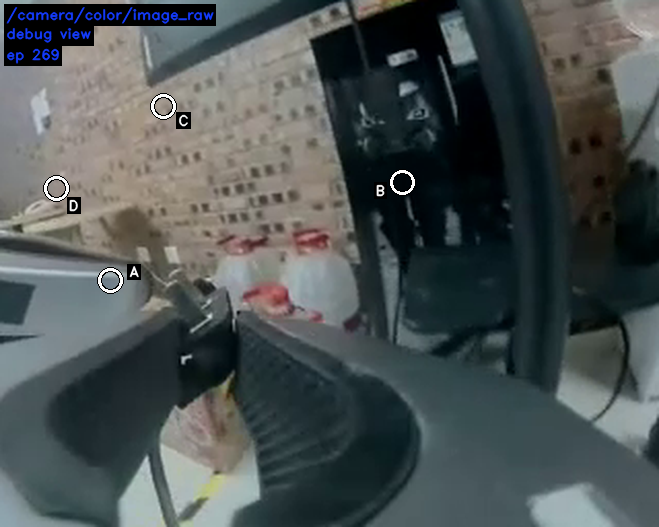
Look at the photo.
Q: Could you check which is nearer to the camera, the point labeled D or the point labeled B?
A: the point labeled B
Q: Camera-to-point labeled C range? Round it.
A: approx. 111 cm
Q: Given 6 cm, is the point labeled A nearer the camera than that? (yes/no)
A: no
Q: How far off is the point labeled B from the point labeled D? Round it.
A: approx. 222 cm
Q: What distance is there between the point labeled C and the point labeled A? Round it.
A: approx. 135 cm
